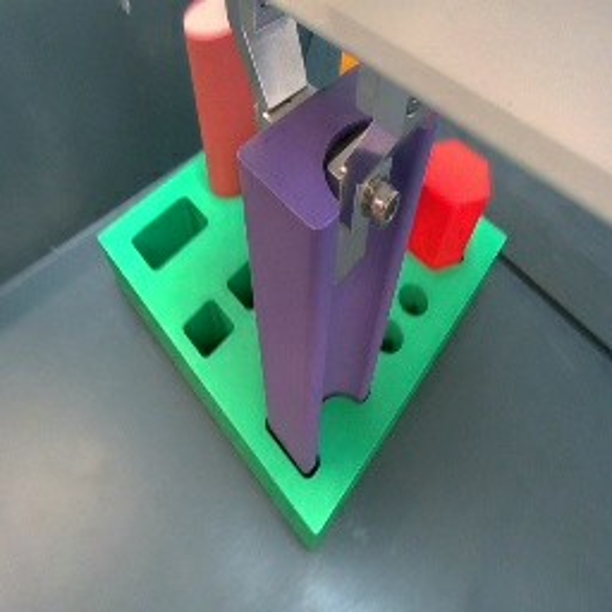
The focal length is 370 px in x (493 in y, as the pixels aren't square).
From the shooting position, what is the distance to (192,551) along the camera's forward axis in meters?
0.242

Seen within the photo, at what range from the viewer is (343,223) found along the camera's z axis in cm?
12.3

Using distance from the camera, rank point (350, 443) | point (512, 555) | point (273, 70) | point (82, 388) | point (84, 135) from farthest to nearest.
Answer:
point (84, 135) > point (82, 388) > point (512, 555) > point (350, 443) > point (273, 70)

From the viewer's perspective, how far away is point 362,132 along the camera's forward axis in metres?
0.125

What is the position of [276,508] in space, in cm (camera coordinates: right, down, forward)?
(-1.6, 10.4, 25.4)

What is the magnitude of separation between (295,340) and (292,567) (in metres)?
0.145

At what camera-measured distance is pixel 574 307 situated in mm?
320

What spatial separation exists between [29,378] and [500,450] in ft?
1.192

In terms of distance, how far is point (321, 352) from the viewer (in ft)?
0.502

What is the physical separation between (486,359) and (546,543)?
105mm

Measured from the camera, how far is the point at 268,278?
0.462 ft

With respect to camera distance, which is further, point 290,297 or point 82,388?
point 82,388

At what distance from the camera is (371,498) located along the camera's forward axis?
0.259 m

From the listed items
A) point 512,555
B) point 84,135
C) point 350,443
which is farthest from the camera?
point 84,135

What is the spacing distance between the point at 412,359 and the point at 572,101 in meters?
0.202

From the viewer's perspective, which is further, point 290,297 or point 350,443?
point 350,443

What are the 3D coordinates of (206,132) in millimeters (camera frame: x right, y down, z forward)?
(-67, -95, 270)

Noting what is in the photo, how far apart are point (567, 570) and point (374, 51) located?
28.7cm

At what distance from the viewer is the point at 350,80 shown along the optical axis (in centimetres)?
13.2

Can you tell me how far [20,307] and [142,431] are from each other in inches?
5.83

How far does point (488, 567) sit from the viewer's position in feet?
0.794

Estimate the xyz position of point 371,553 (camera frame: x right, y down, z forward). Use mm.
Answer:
(48, 122, 244)

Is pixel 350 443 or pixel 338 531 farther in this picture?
pixel 338 531
